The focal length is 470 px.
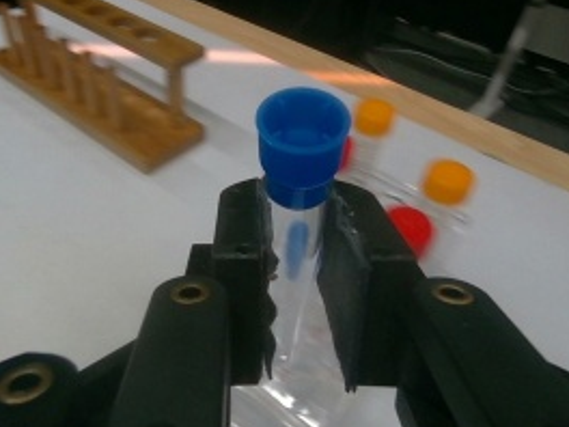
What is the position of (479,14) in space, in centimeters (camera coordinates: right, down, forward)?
(82.6, -85.1, 202.6)

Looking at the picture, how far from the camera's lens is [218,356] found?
0.191 feet

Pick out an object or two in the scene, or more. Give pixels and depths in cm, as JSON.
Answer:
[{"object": "blue-capped tube", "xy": [294, 197], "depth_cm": 7.9}]

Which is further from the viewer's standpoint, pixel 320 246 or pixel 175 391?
pixel 320 246

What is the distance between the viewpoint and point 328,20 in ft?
5.345

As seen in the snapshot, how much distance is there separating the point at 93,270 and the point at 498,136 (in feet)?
1.360

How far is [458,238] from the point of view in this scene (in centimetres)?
35.4

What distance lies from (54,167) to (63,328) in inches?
5.85

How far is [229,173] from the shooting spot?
0.373m

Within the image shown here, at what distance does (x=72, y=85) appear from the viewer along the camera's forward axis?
0.377 m

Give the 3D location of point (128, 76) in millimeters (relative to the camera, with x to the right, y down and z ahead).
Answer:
(-158, -138, 457)

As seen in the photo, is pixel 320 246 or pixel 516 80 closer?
pixel 320 246

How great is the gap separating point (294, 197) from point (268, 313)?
0.079 ft

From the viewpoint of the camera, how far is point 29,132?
1.241 feet

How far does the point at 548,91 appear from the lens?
1.844 meters

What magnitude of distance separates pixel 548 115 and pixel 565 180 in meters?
1.528

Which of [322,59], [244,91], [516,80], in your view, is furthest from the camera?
[516,80]

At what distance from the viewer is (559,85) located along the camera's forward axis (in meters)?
1.881
